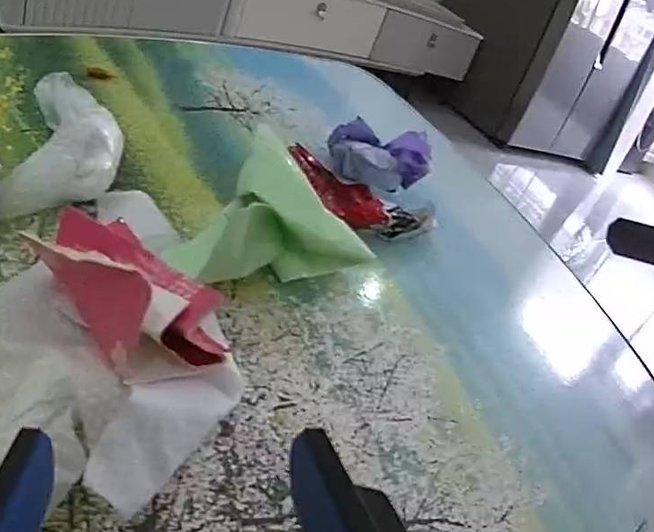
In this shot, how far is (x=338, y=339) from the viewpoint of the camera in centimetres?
23.6

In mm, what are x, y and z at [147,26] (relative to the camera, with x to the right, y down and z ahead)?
(-460, -675, 1360)

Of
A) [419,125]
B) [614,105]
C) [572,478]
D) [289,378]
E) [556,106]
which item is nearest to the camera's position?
[289,378]

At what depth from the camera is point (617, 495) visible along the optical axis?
240 mm

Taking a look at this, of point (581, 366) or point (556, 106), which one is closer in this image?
point (581, 366)

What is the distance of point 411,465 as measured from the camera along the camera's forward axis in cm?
20.1

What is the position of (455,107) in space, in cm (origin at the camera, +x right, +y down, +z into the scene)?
(60.7, -70.0, 236.0)

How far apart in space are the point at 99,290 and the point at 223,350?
0.149ft

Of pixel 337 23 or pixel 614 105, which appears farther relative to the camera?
pixel 614 105

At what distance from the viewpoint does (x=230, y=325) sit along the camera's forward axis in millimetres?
216

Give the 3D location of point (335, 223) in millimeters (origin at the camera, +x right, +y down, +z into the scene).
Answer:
(4, -18, 230)

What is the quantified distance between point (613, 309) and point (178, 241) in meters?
1.72

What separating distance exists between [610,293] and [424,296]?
1.68 metres

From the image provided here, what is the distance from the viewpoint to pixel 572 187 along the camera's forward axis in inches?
93.65

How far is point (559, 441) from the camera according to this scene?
0.818 ft

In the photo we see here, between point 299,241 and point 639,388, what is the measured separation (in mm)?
266

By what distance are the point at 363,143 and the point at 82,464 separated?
0.26 meters

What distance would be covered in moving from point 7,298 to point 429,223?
0.23 meters

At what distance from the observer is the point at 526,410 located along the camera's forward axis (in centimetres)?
25.5

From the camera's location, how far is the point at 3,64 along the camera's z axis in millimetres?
308

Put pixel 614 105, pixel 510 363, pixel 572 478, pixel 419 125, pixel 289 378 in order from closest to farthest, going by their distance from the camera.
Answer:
pixel 289 378
pixel 572 478
pixel 510 363
pixel 419 125
pixel 614 105

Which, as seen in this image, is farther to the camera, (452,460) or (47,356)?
(452,460)

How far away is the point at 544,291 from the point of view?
35.6 centimetres
